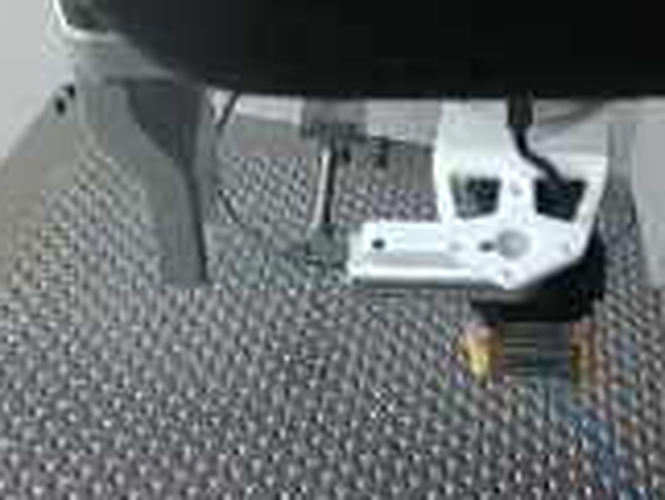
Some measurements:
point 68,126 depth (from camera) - 1013 mm
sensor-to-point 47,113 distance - 1024 mm
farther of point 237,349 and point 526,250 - point 237,349
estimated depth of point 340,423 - 755 mm
